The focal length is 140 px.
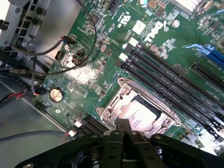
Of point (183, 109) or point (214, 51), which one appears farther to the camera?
point (183, 109)

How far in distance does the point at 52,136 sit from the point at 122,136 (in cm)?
13.9

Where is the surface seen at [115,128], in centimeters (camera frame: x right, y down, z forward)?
(0.5, 6.3, 20.1)

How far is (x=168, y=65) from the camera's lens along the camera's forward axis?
0.544ft

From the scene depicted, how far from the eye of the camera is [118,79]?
0.610 ft

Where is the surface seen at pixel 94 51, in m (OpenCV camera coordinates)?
(-0.024, -0.047, 0.185)

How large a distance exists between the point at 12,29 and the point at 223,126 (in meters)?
0.243

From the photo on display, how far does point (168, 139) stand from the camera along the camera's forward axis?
99 mm

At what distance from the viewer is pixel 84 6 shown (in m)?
0.174

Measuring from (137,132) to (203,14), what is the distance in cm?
14.5

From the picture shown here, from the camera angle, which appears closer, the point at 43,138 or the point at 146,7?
the point at 146,7

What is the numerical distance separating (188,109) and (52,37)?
21.7 centimetres

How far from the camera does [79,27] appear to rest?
0.597 ft

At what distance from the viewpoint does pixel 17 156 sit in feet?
0.504

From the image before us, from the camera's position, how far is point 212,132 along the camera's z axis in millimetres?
165

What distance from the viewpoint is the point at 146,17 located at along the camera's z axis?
0.162 m

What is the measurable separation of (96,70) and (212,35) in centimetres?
14.4

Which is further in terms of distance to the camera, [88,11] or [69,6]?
[69,6]

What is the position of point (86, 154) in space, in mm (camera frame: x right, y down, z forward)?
(-18, 48, 95)

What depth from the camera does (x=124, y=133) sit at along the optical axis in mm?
119

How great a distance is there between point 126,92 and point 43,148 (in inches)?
5.16
